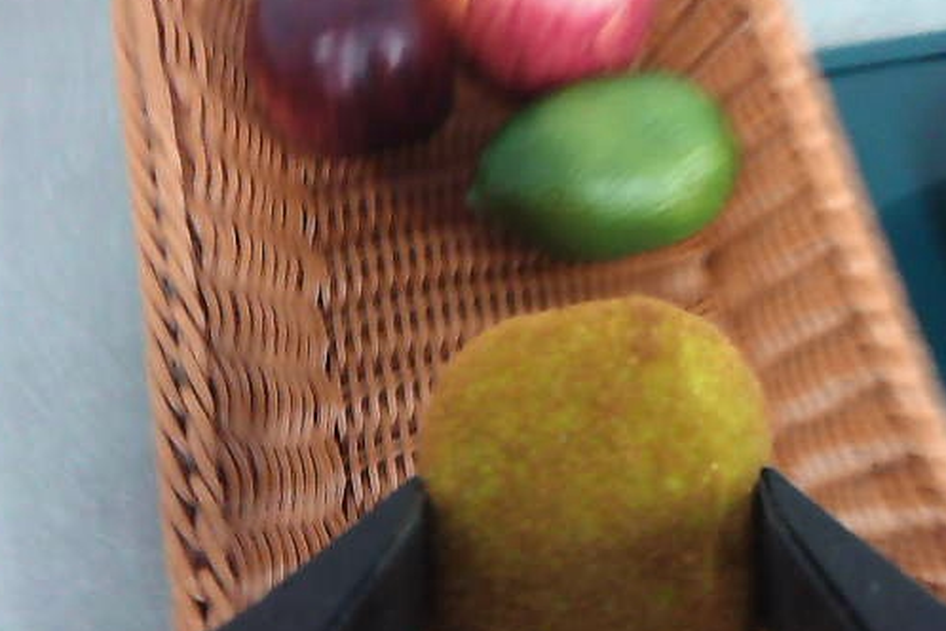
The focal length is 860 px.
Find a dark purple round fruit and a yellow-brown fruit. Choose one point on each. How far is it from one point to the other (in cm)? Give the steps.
Dark purple round fruit: at (350, 46), depth ≈ 24.3 cm
Yellow-brown fruit: at (597, 519), depth ≈ 10.2 cm
Difference across the image ≈ 11.8 cm
Depth difference = 24.3 − 10.2 = 14.1 cm
Total distance = √(difference across the image² + depth difference²) = √(11.8² + 14.1²) = 18.4 cm
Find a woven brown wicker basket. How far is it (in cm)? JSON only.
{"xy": [221, 403], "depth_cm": 21.9}
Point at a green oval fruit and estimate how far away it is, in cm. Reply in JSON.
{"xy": [608, 162], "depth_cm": 25.0}
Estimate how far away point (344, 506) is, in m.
0.254
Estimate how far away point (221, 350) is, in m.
0.225
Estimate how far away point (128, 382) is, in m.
0.269
